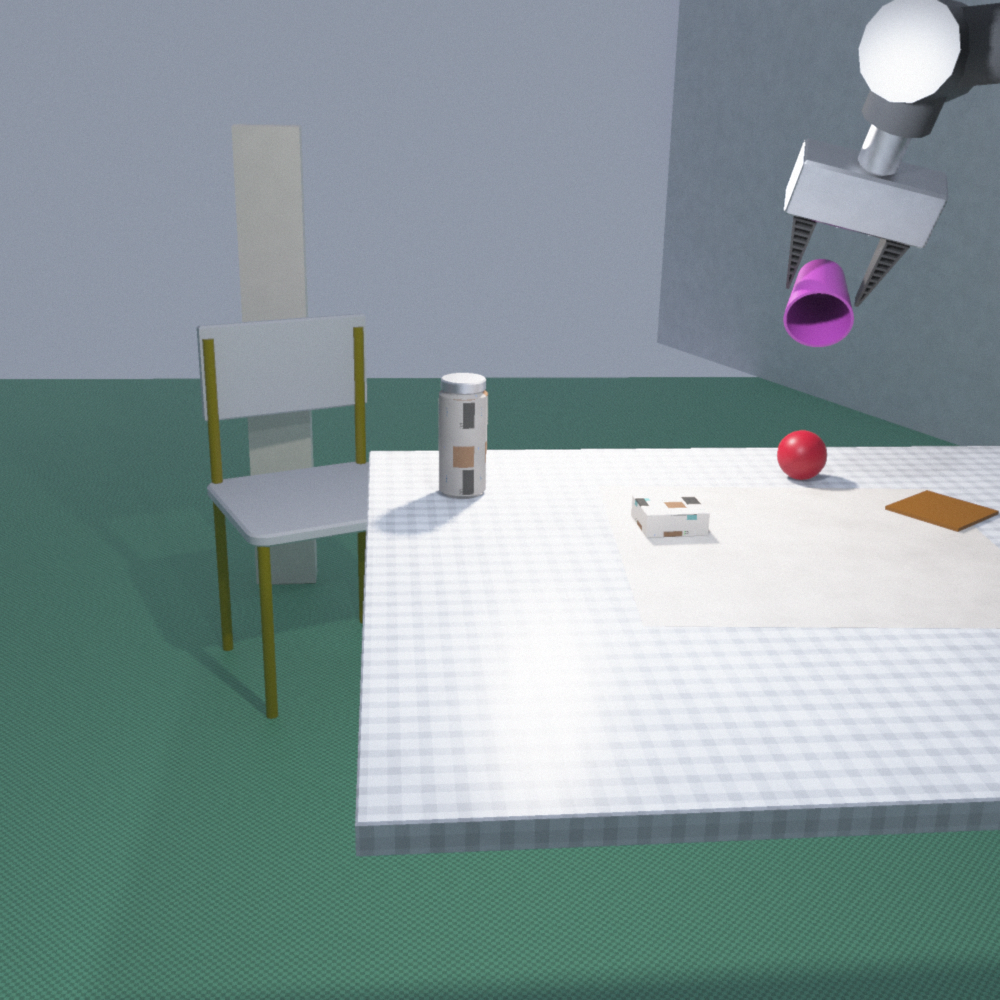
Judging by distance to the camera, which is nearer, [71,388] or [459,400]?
[459,400]

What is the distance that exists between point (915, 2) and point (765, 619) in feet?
1.929

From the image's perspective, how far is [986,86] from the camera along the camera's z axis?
4.563m

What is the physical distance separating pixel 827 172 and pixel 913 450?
2.223 ft

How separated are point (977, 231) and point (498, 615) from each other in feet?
13.744

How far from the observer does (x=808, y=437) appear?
1561 millimetres

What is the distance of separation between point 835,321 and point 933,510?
0.317 metres

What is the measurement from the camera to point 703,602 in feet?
3.961

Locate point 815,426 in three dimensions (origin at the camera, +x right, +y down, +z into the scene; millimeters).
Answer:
(1393, -325, 5159)

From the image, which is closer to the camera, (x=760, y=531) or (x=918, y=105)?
(x=918, y=105)

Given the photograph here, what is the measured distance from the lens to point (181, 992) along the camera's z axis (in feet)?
6.256

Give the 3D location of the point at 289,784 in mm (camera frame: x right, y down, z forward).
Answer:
(-445, 602, 2473)

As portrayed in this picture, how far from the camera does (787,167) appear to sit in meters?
5.607

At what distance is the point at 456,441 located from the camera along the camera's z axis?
1460 mm

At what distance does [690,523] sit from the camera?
1377 millimetres

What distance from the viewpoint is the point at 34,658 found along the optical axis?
2.980m

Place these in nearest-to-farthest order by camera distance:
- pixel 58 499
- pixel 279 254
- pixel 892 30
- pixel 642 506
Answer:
pixel 892 30, pixel 642 506, pixel 279 254, pixel 58 499
